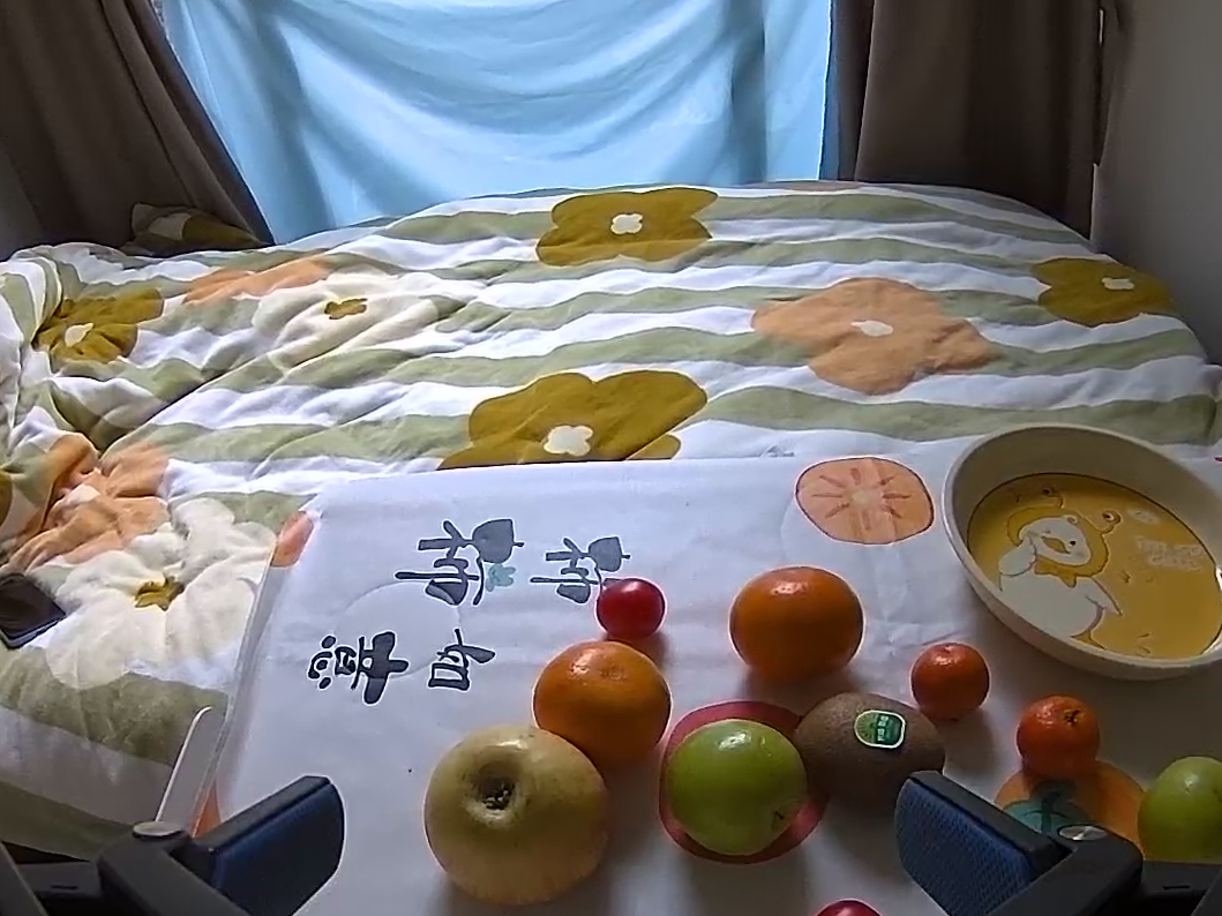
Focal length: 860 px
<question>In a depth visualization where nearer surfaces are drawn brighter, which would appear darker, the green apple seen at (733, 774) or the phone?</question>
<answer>the phone</answer>
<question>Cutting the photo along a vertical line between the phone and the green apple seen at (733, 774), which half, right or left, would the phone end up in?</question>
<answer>left</answer>
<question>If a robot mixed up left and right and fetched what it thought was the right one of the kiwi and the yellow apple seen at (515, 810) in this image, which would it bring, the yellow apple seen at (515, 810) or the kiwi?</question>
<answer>the yellow apple</answer>
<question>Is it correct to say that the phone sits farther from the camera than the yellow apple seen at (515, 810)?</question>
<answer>yes</answer>
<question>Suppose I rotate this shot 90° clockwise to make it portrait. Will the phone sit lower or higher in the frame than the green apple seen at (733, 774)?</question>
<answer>higher</answer>
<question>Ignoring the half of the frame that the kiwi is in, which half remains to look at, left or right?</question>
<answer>left</answer>
